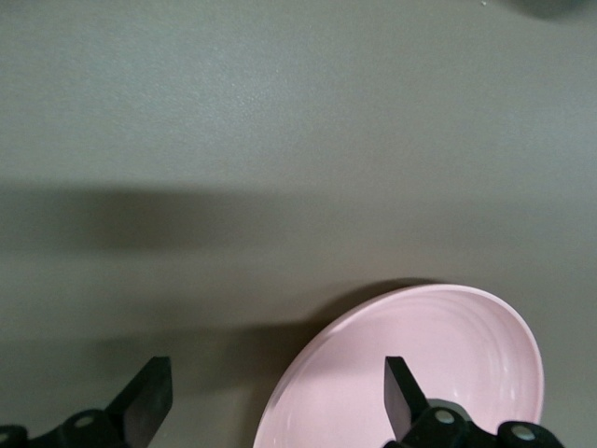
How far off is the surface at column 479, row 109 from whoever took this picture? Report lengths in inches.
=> 8.3
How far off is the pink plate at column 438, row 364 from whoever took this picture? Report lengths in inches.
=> 9.3
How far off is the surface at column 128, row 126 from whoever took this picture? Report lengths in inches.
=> 6.2
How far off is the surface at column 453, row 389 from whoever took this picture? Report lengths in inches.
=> 9.6
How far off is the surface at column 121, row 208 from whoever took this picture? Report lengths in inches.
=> 6.4
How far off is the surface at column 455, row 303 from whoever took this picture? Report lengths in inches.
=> 8.5
